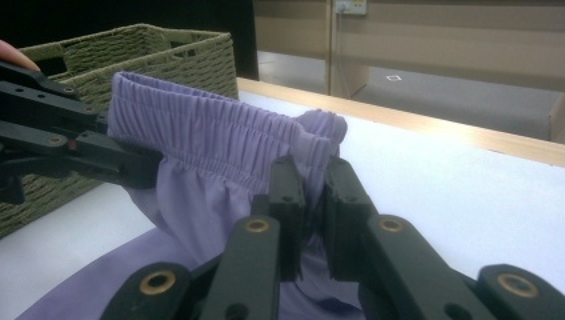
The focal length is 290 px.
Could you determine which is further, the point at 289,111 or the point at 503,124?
the point at 503,124

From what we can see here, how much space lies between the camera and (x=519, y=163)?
321mm

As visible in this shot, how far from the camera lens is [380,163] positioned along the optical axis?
1.112ft

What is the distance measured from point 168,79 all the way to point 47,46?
256 millimetres

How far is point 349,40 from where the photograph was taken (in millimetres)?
1647

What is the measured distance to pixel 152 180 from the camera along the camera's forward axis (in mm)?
141

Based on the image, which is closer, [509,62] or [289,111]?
[289,111]

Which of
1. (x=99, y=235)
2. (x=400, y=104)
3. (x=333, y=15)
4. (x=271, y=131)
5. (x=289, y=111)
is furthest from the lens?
(x=400, y=104)

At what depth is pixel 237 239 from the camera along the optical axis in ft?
0.211

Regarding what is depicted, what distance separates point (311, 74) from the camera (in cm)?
259.0

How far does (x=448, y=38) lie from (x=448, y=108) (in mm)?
647

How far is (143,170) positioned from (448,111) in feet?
6.892

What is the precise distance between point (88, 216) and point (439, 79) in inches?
102.03

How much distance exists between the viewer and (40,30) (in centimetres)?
87.8

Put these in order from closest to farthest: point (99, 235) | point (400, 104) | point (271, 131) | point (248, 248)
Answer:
point (248, 248) → point (271, 131) → point (99, 235) → point (400, 104)

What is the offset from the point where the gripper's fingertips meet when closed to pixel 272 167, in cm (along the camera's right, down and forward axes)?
(-1.2, -0.4, -1.8)

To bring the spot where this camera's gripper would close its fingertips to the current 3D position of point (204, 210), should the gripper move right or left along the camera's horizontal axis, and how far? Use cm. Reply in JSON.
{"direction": "left", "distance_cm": 4.3}

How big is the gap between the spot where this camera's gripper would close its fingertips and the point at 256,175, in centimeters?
2.0

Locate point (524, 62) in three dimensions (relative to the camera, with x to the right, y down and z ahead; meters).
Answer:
(1.067, -0.432, 1.267)

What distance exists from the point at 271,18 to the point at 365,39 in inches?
25.45

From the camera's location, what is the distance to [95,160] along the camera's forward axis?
135mm

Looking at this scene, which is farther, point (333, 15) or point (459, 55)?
point (333, 15)

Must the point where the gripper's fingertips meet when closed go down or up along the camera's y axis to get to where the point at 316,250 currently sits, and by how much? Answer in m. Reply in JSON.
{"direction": "down", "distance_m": 0.023}

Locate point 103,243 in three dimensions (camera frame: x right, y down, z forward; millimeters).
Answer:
(-167, 78, 269)

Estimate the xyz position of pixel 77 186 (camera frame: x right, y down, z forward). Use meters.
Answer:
(-0.229, 0.029, 0.323)

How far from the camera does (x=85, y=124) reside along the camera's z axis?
15.9cm

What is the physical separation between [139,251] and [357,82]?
6.973 ft
